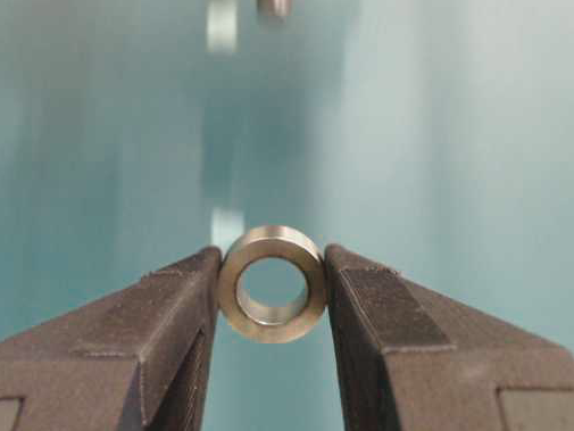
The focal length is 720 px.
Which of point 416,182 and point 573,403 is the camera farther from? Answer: point 416,182
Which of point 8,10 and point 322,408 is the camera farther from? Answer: point 8,10
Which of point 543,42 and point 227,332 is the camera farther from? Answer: point 543,42
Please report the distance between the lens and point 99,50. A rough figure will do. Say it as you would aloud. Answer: thirty-three centimetres
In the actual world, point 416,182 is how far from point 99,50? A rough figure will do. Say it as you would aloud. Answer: fifteen centimetres
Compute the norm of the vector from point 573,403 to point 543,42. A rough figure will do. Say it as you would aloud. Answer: thirty centimetres
